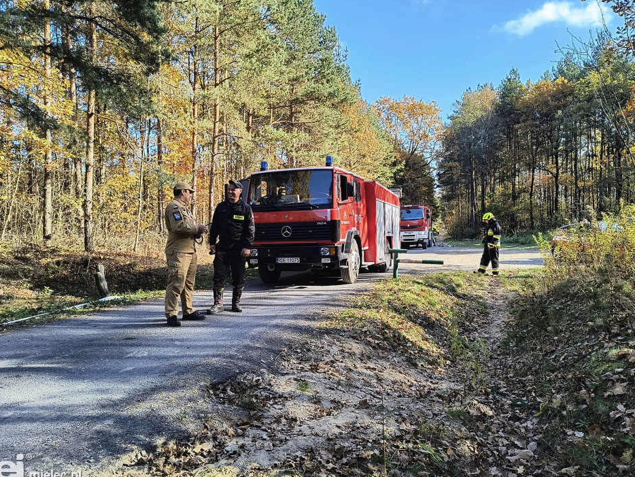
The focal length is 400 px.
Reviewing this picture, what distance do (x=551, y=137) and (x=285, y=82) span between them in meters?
31.8

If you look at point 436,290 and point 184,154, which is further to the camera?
point 184,154

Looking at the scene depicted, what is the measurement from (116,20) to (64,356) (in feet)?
34.1

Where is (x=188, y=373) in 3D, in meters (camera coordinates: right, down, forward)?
(-1.35, 1.42, 4.15)

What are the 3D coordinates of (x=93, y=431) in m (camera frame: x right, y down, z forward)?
(-1.70, 1.46, 2.99)

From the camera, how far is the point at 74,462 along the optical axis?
263cm

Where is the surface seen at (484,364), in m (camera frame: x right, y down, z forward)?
(2.66, 2.01, 6.37)

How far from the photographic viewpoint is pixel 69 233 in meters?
16.2

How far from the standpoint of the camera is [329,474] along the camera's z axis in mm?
2957

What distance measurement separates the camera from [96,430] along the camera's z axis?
302 cm

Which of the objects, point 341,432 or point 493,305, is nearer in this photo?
point 341,432

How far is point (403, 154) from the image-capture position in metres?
52.0

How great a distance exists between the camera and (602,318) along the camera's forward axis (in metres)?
5.94

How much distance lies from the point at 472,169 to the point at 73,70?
4515cm

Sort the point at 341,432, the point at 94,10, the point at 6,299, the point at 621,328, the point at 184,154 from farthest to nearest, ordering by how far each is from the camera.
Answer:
the point at 184,154
the point at 94,10
the point at 6,299
the point at 621,328
the point at 341,432

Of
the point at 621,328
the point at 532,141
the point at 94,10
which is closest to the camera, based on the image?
the point at 621,328

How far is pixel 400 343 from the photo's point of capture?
6501 mm

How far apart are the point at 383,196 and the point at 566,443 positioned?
10239mm

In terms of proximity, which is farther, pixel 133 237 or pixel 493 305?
pixel 133 237

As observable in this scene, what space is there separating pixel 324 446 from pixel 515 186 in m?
50.7

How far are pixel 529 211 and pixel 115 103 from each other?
145ft

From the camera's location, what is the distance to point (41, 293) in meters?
10.5

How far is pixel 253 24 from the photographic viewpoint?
57.1 feet
